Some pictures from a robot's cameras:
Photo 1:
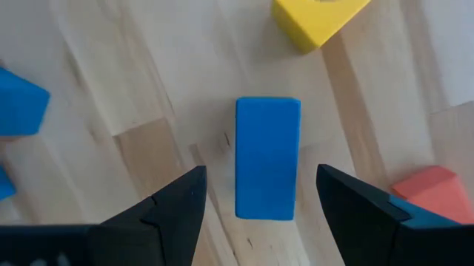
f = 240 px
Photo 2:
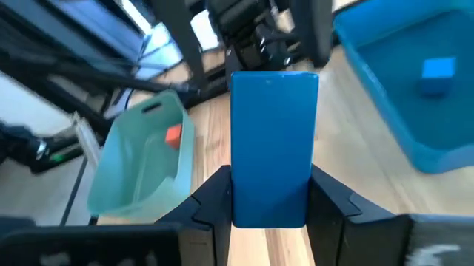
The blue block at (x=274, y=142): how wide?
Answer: It's about 29 millimetres across.
